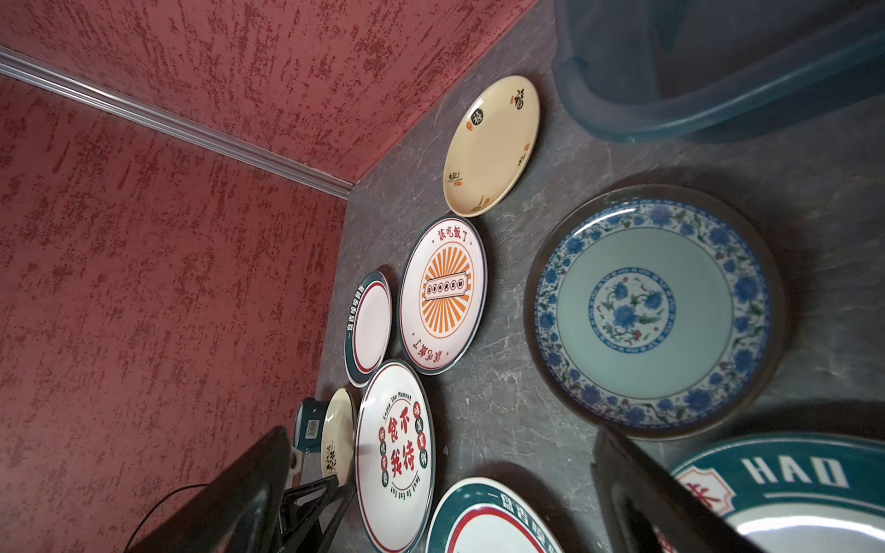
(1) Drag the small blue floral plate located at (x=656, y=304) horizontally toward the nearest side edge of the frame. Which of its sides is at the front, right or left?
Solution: right
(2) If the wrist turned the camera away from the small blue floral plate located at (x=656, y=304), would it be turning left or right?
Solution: left
